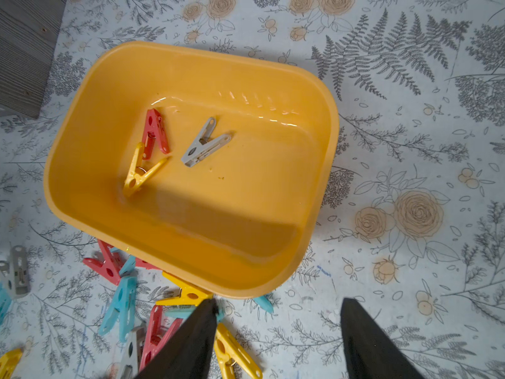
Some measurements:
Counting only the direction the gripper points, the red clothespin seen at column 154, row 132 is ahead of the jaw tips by 18.0 centimetres.
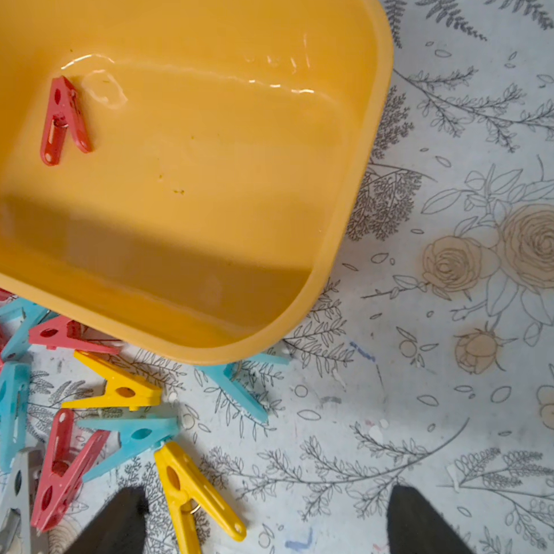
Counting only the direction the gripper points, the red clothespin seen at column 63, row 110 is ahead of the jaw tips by 20.6 centimetres.
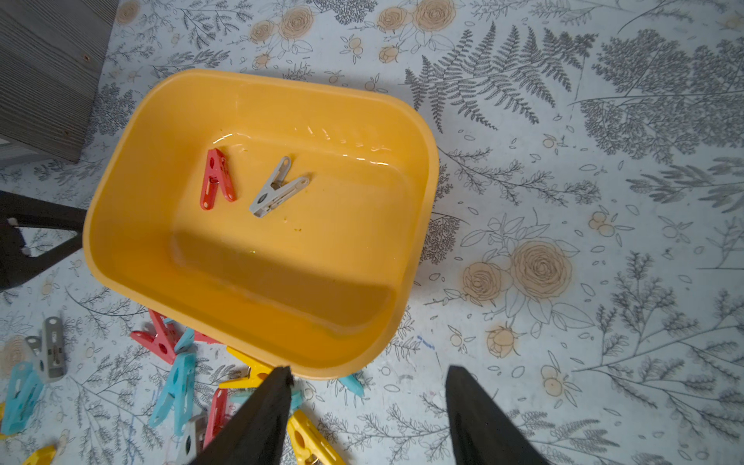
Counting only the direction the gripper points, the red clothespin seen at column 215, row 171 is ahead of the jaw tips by 18.0 centimetres.
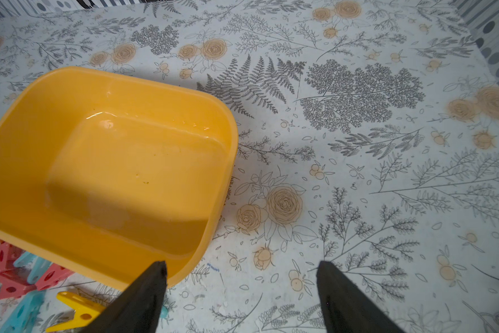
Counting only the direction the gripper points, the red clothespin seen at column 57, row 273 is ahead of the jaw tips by 6.5 centimetres.
